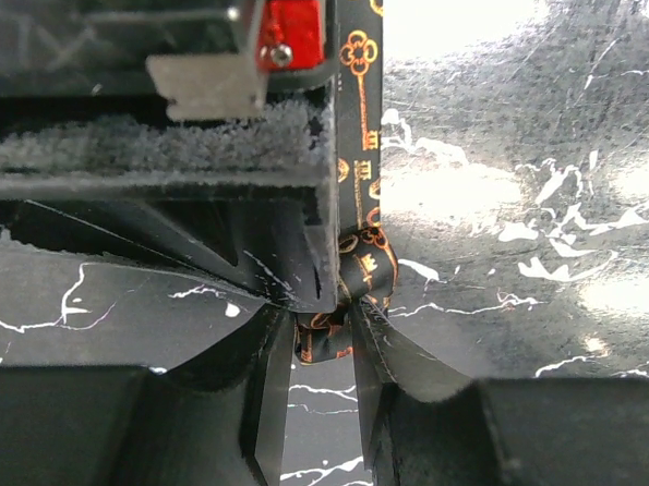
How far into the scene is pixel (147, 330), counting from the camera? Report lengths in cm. 16.2
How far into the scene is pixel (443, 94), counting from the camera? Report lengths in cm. 13.6
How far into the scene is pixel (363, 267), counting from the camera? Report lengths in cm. 13.4
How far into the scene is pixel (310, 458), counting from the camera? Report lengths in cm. 19.6
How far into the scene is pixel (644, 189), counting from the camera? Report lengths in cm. 15.4
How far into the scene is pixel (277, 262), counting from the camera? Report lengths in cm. 8.7
